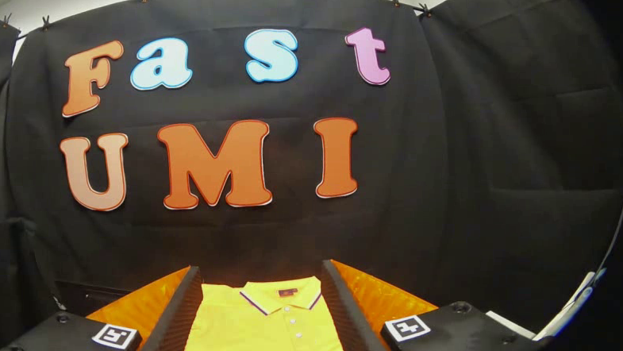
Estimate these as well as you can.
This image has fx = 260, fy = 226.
Ranking the yellow polo shirt at column 263, row 336 and the surface at column 309, row 202 by distance from the camera, which comes out farther?
The surface at column 309, row 202.
Say whether the surface at column 401, row 30 sits closer to the lens than the surface at column 238, row 130 does. Yes or no?
No.
Can you tell how far the surface at column 182, row 261 is from the camera?
Roughly 814 mm.
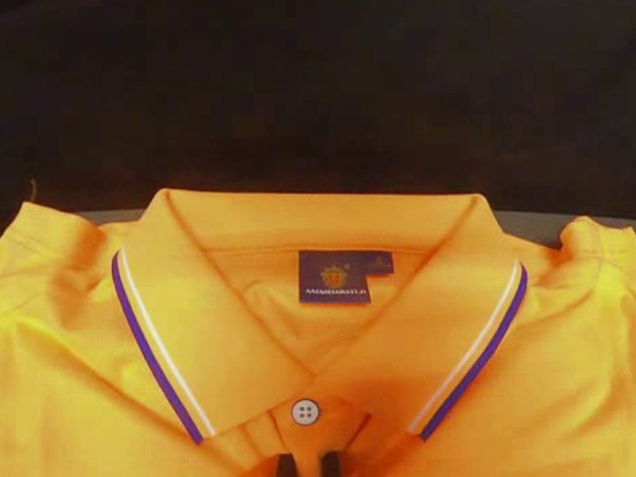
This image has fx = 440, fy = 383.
Ranking the shirt at column 68, row 438 and the surface at column 109, row 356 by distance from the camera, which comes out farther?
The surface at column 109, row 356.
Say whether the surface at column 360, row 460 sits closer to the lens than the collar at column 189, row 324 does. Yes or no?
Yes.
Can you tell how far the surface at column 439, row 462 is from the camera?
Roughly 140 mm.
